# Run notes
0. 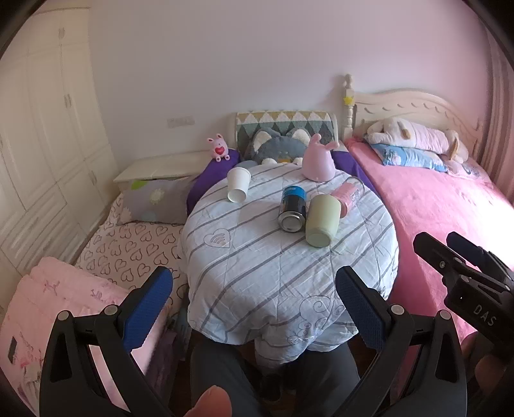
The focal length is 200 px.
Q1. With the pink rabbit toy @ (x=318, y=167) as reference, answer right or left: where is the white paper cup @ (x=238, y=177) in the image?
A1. Left

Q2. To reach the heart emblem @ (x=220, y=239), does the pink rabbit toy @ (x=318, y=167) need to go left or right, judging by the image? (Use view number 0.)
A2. Left

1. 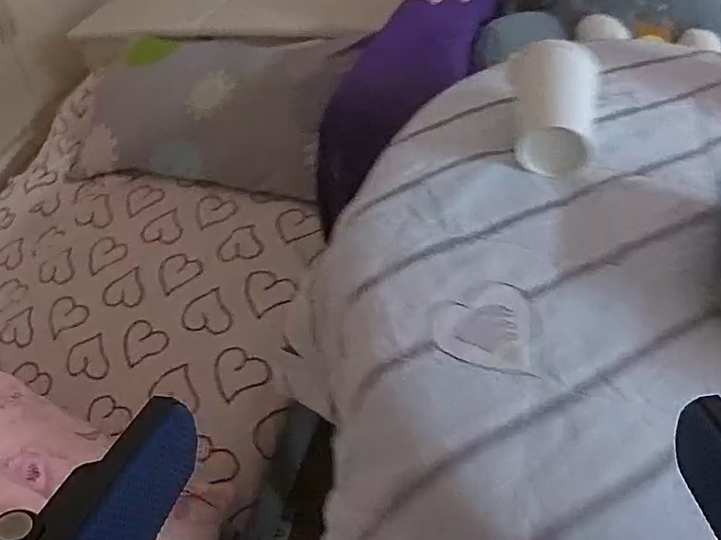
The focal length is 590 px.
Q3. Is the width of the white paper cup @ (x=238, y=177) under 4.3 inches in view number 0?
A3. Yes

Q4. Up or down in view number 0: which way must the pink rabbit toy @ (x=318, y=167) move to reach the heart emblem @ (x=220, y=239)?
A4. Down

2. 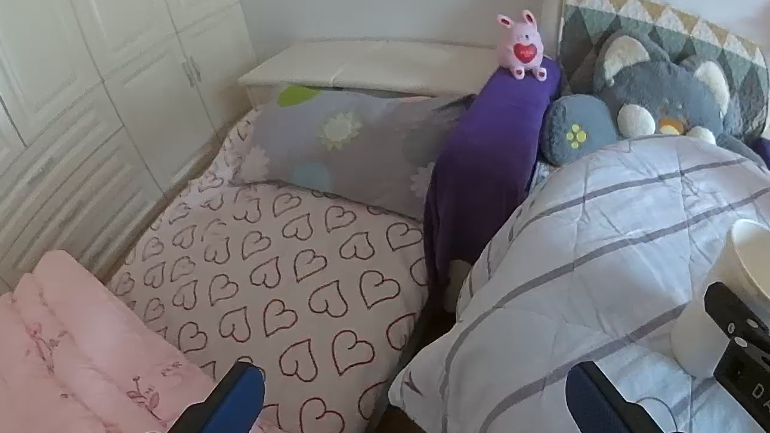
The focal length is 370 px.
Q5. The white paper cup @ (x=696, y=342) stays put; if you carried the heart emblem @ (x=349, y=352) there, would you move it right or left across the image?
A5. Right

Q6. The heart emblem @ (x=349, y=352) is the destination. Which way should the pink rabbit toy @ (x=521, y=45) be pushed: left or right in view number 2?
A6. Left

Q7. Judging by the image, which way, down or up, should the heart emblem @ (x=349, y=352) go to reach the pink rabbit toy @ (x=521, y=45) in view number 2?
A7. Up

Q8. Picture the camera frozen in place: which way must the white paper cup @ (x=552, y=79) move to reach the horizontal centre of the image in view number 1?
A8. Left

